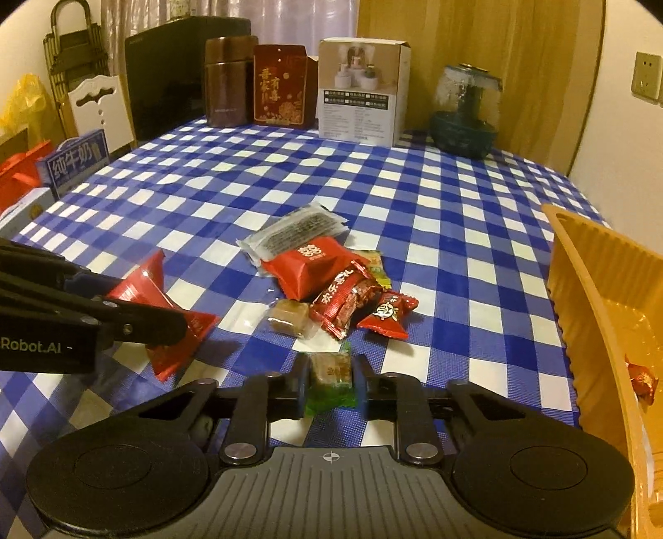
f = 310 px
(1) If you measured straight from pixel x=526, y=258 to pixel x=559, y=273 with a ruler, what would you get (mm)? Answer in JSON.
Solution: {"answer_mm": 69}
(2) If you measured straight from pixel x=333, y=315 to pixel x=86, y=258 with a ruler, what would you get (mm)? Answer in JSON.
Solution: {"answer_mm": 250}
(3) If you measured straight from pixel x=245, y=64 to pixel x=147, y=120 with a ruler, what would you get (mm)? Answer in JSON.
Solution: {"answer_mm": 528}
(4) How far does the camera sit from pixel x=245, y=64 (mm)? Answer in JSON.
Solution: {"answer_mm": 465}
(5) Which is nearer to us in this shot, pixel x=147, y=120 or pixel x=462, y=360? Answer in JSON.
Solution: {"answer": "pixel x=462, y=360"}
